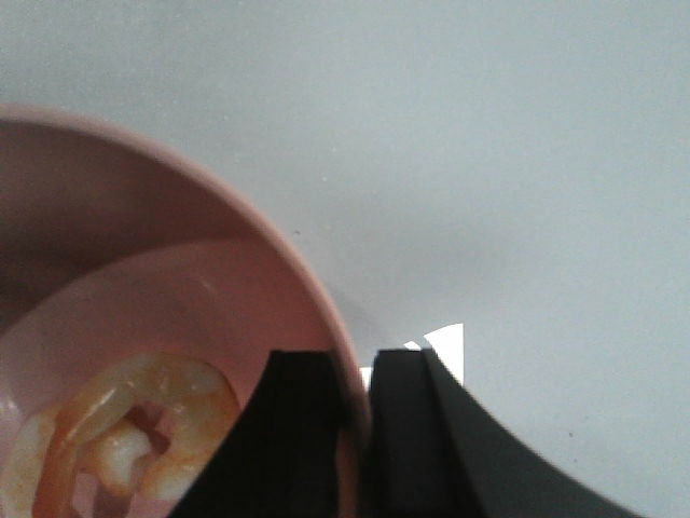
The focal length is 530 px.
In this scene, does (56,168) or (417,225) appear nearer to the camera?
(56,168)

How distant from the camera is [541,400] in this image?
17.0 cm

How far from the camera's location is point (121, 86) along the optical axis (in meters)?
0.150

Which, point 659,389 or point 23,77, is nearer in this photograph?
point 23,77

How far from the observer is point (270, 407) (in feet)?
0.293

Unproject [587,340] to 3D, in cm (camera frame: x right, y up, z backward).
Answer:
(7.7, -3.0, -16.9)

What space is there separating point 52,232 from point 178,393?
0.053 m

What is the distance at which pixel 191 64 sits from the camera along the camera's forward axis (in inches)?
5.92

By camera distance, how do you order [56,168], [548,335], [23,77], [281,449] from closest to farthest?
1. [281,449]
2. [56,168]
3. [23,77]
4. [548,335]

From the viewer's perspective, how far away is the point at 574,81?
0.522ft

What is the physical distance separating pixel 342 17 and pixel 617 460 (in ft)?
0.535

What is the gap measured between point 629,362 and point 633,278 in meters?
0.027

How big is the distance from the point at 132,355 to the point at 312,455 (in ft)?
0.302

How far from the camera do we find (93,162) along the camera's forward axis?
4.90 inches

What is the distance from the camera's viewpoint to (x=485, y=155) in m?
0.160

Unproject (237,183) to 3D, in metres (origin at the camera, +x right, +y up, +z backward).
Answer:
(-0.031, 0.018, -0.155)

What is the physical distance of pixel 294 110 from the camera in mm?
154

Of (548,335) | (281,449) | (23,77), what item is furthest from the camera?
(548,335)

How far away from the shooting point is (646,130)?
162mm

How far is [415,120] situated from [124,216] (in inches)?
3.38

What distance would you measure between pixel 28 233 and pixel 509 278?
0.445 ft

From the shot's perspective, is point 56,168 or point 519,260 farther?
point 519,260

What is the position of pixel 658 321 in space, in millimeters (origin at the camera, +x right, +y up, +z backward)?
(100, -24, -170)
